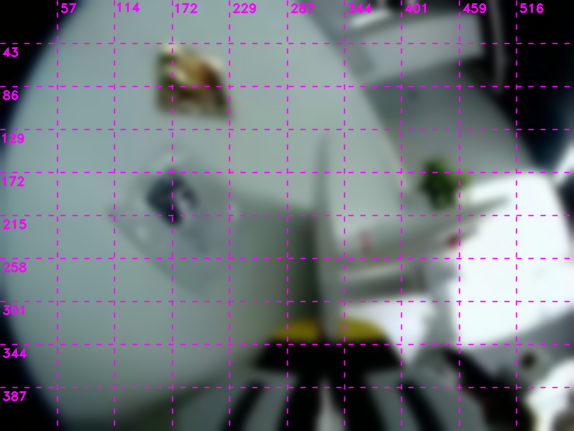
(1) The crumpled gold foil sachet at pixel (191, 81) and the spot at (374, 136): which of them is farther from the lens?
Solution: spot at (374, 136)
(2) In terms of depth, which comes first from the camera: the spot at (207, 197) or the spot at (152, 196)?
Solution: spot at (152, 196)
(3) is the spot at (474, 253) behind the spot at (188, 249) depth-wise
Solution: yes
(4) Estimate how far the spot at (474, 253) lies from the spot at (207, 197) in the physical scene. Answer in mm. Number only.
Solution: 2438
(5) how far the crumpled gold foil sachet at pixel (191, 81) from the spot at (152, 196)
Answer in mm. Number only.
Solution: 93
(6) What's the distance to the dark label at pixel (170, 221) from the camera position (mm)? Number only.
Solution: 95
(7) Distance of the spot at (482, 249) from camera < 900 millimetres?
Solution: no
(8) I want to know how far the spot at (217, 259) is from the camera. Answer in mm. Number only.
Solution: 110
